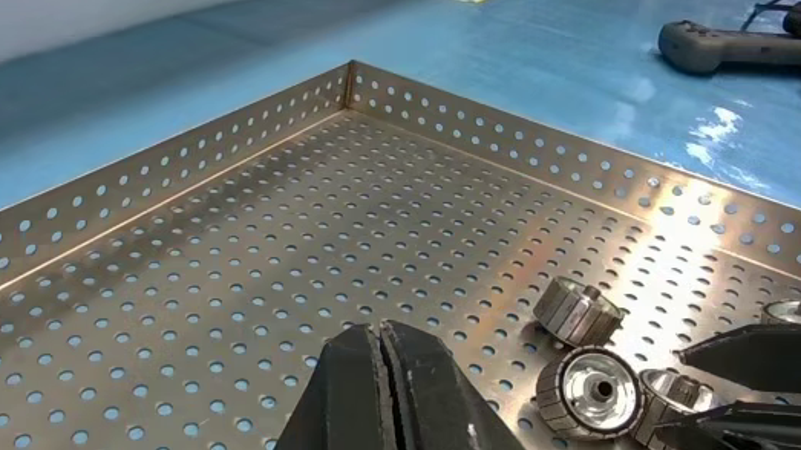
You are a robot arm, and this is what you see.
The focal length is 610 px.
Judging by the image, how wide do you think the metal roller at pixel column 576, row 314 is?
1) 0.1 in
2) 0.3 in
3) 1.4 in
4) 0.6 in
3
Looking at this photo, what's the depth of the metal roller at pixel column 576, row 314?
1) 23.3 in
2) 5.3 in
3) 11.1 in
3
